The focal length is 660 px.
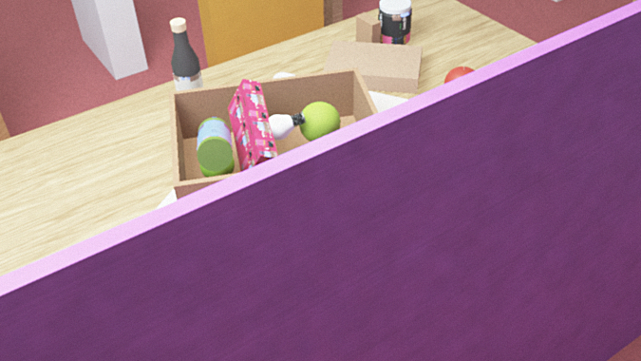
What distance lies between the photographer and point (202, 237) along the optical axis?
0.616 meters

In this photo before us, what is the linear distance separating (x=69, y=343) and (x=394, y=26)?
126.0 centimetres

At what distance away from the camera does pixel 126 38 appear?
2736 millimetres

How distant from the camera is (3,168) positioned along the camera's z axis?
4.500ft

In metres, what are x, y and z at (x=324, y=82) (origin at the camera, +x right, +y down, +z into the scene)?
(0.008, -0.210, 1.402)

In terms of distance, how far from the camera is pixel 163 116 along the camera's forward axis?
4.916 feet

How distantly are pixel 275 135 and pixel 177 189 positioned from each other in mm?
230

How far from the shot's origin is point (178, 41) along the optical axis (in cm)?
136.4

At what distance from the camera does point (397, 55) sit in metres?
1.588

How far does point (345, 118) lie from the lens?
146.8 centimetres

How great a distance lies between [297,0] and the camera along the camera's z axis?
8.816 ft

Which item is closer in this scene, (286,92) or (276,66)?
(286,92)

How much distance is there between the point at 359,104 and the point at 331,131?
133mm

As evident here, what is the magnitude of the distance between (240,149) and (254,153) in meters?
0.073

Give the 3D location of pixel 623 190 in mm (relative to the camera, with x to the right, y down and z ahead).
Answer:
(526, 17, 1149)

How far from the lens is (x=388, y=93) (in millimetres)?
1544

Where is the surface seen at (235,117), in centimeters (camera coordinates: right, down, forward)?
(-16.9, -12.6, 131.5)

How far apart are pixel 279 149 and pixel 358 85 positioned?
8.40 inches

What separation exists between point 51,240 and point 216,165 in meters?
0.338
